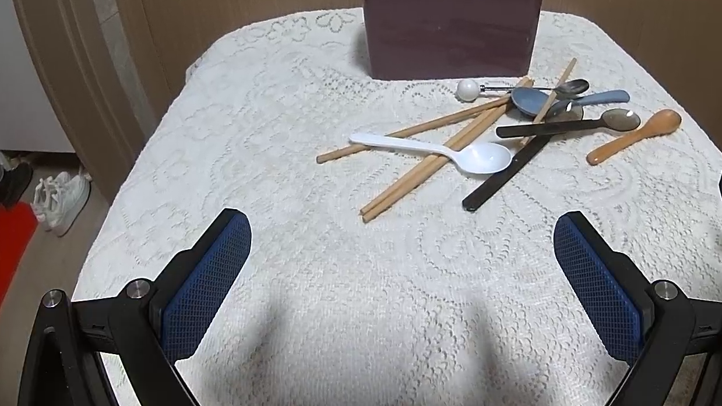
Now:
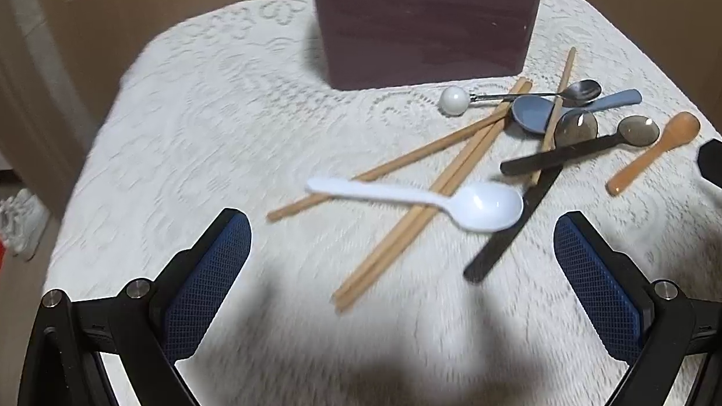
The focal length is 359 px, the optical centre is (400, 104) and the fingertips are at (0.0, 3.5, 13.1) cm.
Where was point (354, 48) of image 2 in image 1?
[392, 51]
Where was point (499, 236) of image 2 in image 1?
[491, 179]
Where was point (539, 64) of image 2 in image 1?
[543, 70]
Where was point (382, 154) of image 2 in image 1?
[409, 123]
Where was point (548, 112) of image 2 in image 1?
[543, 101]
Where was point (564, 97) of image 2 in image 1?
[557, 92]
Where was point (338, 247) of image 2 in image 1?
[369, 180]
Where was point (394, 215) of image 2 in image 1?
[414, 161]
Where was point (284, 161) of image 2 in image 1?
[332, 125]
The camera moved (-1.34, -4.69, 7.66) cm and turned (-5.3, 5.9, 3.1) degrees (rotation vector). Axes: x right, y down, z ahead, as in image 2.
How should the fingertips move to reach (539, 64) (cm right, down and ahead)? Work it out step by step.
In image 1: (543, 70)
Lens distortion: small
Corrected for the turn = (543, 70) rotated by (5.3, -5.9, -3.1) degrees = (500, 31)
Parallax in x = 500 − 539 = -39 px
Pixels from centre = 500 − 400 = 100 px
Depth = (focal length × move right − pixels from centre × move ahead) ÷ parallax = (359 × (-1.34) − 100 × 7.66) ÷ (-39) = (-481.06 − 766) ÷ (-39) = -1247.06 ÷ (-39) = 32.0 cm
Right of the camera ≈ 13.2 cm
Down from the camera ≈ -3.8 cm
Offset = (right, down, depth) − fingertips = (13.2, -3.8, 32.0) − (0.0, 3.5, 13.1) = (13.2, -7.3, 18.9) cm
Is that point where the fingertips would close? no
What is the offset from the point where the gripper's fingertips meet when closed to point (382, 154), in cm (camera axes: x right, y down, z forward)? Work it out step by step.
In image 1: (409, 123)
Lens distortion: small
Corrected for the turn = (409, 123) rotated by (5.3, -5.9, -3.1) degrees = (372, 90)
Parallax in y = 90 − 154 = -64 px
Pixels from centre = 90 − 104 = -14 px
Depth = (focal length × move down − pixels from centre × move ahead) ÷ parallax = (359 × (-4.69) − (-14) × 7.66) ÷ (-64) = (-1683.71 − (-107.24)) ÷ (-64) = -1576.47 ÷ (-64) = 24.6 cm
Right of the camera = (x − centre x) × depth ÷ focal length = (382 − 400) × 24.6 ÷ 359 = -1.2 cm
Down from the camera = (y − centre y) × depth ÷ focal length = (154 − 104) × 24.6 ÷ 359 = 3.4 cm
Offset = (right, down, depth) − fingertips = (-1.2, 3.4, 24.6) − (0.0, 3.5, 13.1) = (-1.2, -0.1, 11.5) cm
Is that point where the fingertips would close? no
